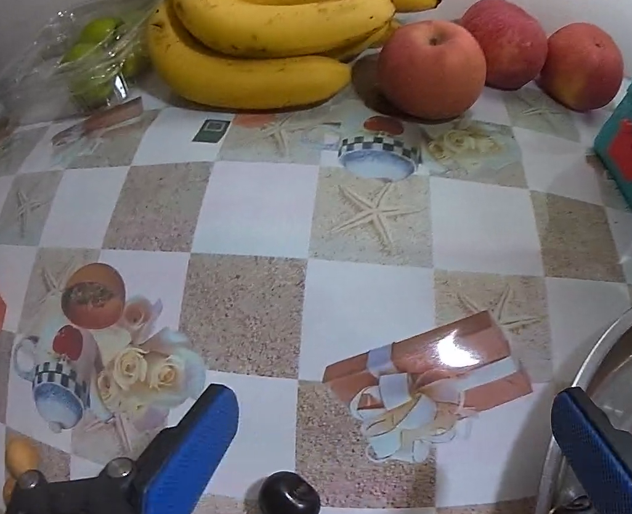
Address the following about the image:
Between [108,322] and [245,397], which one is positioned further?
[108,322]

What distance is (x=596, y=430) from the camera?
0.226 ft

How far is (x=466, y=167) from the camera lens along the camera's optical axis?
0.726ft

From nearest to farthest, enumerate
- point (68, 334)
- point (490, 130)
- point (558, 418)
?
point (558, 418) → point (68, 334) → point (490, 130)

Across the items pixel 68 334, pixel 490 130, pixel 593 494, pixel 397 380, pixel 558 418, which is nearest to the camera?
pixel 593 494

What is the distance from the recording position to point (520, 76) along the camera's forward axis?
9.37 inches

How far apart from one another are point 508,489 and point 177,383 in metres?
0.173

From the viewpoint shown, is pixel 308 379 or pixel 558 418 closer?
pixel 558 418

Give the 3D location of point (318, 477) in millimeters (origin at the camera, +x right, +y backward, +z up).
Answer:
(-3, -154, -101)

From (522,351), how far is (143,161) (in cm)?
26.3

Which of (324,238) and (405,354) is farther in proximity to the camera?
(324,238)

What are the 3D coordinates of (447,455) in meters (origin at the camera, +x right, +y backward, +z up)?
(0.059, -0.153, -0.094)

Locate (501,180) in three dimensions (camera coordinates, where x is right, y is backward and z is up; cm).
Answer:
(11.6, -21.6, 5.0)

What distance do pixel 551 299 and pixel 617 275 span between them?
0.197 ft

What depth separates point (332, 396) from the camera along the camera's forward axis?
0.169 m

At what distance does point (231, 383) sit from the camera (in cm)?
17.5

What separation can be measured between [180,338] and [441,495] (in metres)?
0.151

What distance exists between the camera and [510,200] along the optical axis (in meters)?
0.209

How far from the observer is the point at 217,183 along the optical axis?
22.2 centimetres

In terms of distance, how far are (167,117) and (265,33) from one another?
97mm

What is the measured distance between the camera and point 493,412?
15.9 centimetres

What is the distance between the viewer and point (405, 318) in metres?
0.183

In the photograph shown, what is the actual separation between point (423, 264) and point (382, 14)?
16.6cm
